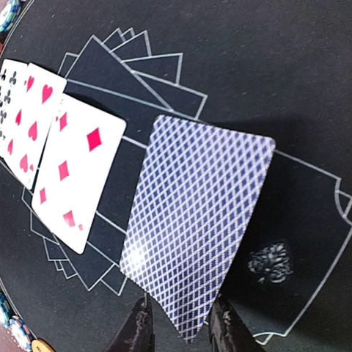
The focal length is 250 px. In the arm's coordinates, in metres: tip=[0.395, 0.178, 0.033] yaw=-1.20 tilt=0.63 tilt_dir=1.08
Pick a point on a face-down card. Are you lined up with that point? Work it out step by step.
Face-down card: pixel (196, 226)
Spot straight below the gripper: (187, 302)
Offset right in the image ≈ 0.005 m
Offset up in the image ≈ 0.034 m
Image right, in the arm's axes = (cos(yaw), sin(yaw)) = (cos(-1.20), sin(-1.20)) = (0.362, -0.932)
Image up, in the arm's axes = (-sin(yaw), cos(yaw)) = (0.932, 0.362)
Move = offset right × image right + offset up × image up = 0.005 × (0.362, -0.932) + 0.034 × (0.932, 0.362) = (0.033, 0.008) m
New position = tip + move = (0.395, 0.178) + (0.033, 0.008) = (0.428, 0.186) m
Distance to move = √(0.033² + 0.008²) = 0.034 m
Lined up (within 0.02 m)? 0.034 ≥ 0.02, so no
